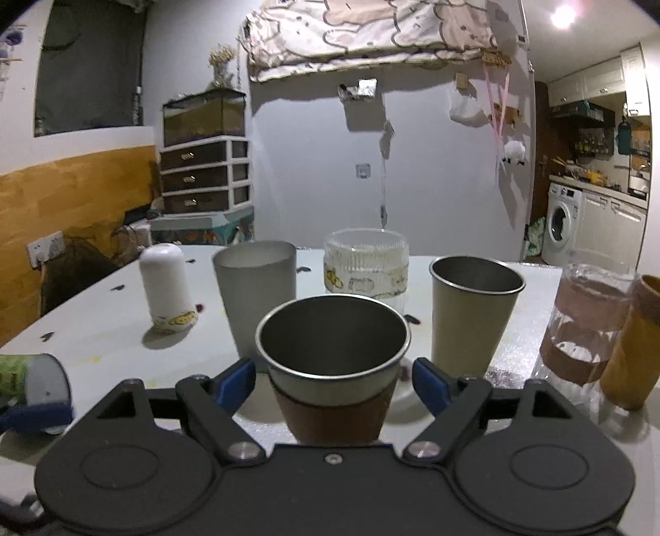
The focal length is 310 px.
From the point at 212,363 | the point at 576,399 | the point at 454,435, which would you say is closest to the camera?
the point at 454,435

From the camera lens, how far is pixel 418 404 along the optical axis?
0.794 ft

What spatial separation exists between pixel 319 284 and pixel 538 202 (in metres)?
3.268

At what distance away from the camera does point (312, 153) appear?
1.131 m

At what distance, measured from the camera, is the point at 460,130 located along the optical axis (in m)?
0.967

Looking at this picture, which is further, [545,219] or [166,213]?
[545,219]

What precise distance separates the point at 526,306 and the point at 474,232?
811 mm

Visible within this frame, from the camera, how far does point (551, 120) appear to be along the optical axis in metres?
2.362

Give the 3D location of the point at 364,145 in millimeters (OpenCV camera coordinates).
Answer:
(104, -534, 1078)

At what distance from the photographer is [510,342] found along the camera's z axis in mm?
313

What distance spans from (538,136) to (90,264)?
3.758 m

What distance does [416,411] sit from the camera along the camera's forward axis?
0.769 ft

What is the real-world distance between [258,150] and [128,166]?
0.634 m

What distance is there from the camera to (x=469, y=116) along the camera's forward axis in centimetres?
93.2

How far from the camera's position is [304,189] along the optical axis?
3.933ft

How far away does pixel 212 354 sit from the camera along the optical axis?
0.310 m

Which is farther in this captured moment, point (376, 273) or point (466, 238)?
point (466, 238)

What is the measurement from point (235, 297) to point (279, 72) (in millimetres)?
1118

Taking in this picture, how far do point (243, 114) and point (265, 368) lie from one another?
3.817 feet

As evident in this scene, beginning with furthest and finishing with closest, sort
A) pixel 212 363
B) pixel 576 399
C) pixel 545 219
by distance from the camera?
pixel 545 219
pixel 212 363
pixel 576 399

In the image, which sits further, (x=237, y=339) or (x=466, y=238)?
(x=466, y=238)

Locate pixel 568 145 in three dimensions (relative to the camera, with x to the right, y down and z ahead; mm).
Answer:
(2568, -1557, 2405)

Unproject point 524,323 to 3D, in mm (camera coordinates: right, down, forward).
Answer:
(245, 49, 345)
